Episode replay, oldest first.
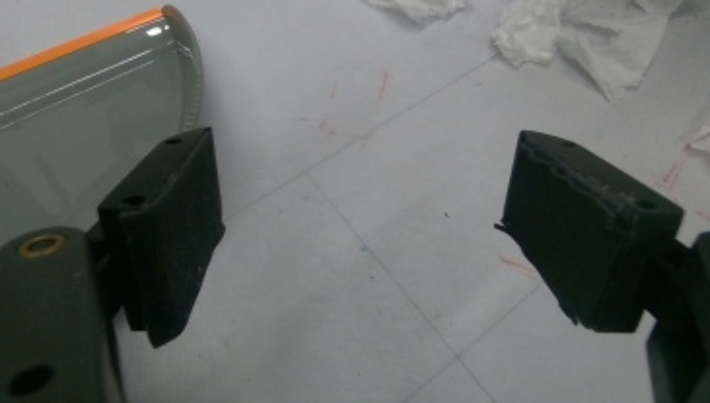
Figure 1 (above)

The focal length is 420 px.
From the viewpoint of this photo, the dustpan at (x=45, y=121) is 19 cm away.
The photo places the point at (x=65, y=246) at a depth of 7 cm.
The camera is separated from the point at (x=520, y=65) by 21 cm.
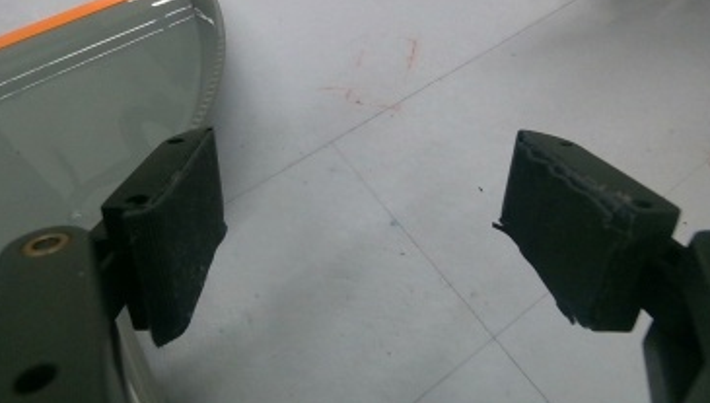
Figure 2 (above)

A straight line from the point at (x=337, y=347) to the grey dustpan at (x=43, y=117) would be 16 cm long.
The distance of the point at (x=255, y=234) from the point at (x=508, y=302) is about 9 cm.
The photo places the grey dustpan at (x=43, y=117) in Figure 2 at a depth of 18 cm.
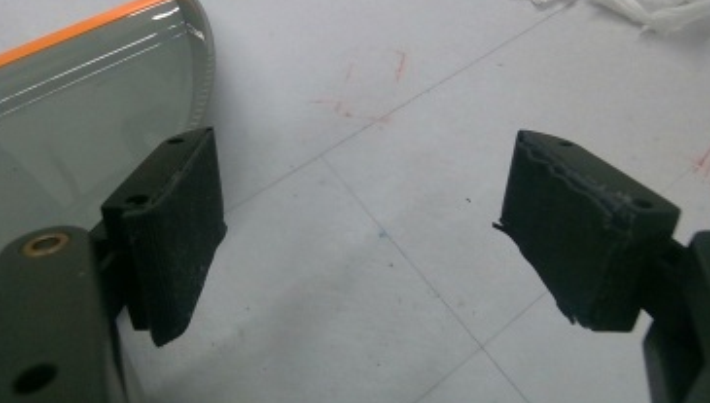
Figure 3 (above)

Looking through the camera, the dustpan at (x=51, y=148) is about 18 cm away.
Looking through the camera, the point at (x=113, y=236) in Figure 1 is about 7 cm away.
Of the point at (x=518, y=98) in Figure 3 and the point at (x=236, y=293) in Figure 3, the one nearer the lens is the point at (x=236, y=293) in Figure 3.
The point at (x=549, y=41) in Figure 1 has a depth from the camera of 22 cm.
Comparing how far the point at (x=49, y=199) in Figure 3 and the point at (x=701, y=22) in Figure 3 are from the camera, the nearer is the point at (x=49, y=199) in Figure 3.
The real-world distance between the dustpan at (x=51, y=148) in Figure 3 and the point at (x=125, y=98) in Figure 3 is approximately 4 cm.
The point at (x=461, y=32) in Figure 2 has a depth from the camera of 20 cm.
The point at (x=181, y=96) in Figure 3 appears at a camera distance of 19 cm.
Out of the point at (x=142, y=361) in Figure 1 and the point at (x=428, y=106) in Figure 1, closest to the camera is the point at (x=142, y=361) in Figure 1.
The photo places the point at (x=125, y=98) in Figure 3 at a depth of 19 cm.
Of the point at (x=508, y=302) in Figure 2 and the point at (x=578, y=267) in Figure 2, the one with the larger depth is the point at (x=508, y=302) in Figure 2.
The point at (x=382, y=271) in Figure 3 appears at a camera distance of 15 cm.
